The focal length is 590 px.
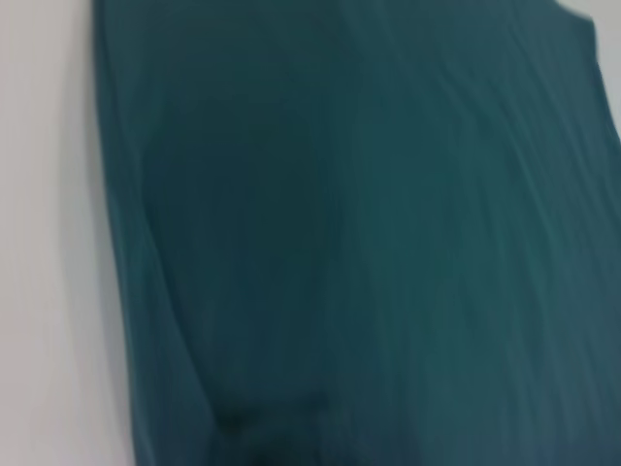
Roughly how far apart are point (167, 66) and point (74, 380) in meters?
0.138

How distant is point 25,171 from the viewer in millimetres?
210

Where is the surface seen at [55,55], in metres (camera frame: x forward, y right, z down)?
(0.231, -0.096, -0.070)

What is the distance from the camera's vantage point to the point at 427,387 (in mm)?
299

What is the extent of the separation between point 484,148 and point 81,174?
283 mm

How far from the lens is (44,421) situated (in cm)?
18.9

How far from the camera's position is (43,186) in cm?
21.2

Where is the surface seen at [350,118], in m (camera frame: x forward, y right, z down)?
(0.330, 0.026, -0.066)

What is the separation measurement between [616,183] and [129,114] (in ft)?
1.502

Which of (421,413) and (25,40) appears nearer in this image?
(25,40)

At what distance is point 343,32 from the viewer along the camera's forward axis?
1.158 ft

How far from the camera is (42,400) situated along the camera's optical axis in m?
0.190

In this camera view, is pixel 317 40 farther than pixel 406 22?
No

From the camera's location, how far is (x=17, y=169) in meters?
0.208

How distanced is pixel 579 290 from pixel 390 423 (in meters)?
0.225

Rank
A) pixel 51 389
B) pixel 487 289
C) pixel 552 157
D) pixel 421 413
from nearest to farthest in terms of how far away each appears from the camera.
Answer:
pixel 51 389 < pixel 421 413 < pixel 487 289 < pixel 552 157

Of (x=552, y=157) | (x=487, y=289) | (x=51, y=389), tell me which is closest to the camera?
(x=51, y=389)

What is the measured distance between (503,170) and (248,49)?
211mm

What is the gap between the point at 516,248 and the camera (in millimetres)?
394

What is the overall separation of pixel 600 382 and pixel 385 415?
20.9cm

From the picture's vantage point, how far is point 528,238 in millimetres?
409

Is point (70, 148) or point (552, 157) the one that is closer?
point (70, 148)

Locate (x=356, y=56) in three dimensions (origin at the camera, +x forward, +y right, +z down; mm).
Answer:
(353, 31, -107)
